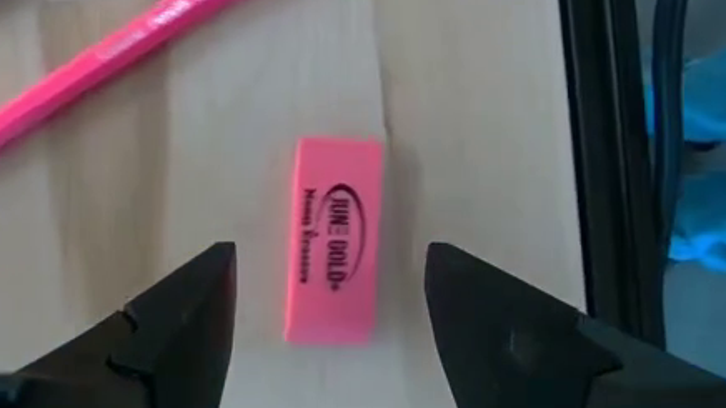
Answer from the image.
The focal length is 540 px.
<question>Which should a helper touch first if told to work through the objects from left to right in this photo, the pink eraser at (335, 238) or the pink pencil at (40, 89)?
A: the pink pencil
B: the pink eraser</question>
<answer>A</answer>
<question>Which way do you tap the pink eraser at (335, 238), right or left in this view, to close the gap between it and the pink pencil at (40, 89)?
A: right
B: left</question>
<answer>B</answer>
